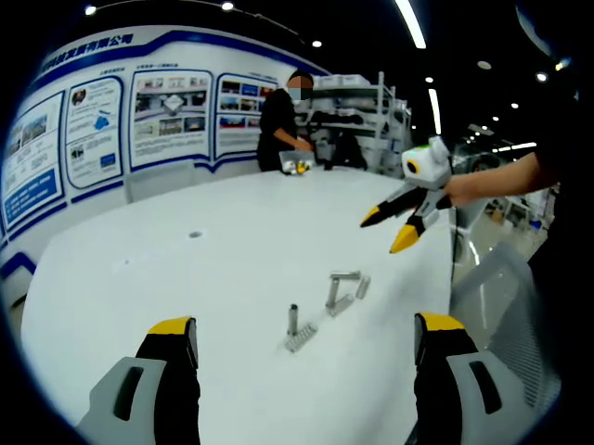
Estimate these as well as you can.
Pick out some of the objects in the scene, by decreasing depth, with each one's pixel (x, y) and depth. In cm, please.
- white storage box: [391, 160], 319.2 cm
- white storage box: [327, 104], 309.2 cm
- white storage box: [396, 131], 280.0 cm
- white storage box: [324, 150], 262.1 cm
- black backpack: [347, 152], 224.9 cm
- white storage box: [332, 81], 217.5 cm
- white storage box: [350, 80], 203.5 cm
- metal cylinder: [362, 288], 32.3 cm
- metal cylinder: [330, 301], 29.4 cm
- metal cylinder: [292, 329], 24.2 cm

